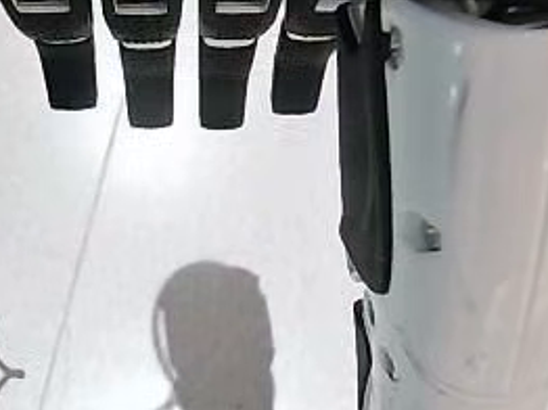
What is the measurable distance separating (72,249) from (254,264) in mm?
152

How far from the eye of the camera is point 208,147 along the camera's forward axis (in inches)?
23.47

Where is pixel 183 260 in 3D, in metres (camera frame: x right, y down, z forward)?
(-0.077, 0.047, 0.556)

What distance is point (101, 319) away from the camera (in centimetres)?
53.1

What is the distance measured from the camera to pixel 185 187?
0.580m

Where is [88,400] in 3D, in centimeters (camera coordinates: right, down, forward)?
(-14.2, 15.0, 50.8)

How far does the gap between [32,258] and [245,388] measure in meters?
0.203

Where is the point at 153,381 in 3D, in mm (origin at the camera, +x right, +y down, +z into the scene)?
(-94, 137, 519)

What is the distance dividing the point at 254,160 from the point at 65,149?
168mm

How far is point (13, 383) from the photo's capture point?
1.660 feet

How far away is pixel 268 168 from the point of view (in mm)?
595

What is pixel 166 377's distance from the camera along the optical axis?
521mm

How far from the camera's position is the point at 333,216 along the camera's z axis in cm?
58.3

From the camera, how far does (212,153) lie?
595 millimetres

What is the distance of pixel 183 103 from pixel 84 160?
104 millimetres

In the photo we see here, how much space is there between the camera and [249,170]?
0.592 metres

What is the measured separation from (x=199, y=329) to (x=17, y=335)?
144 millimetres

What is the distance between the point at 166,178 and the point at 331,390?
0.219 metres
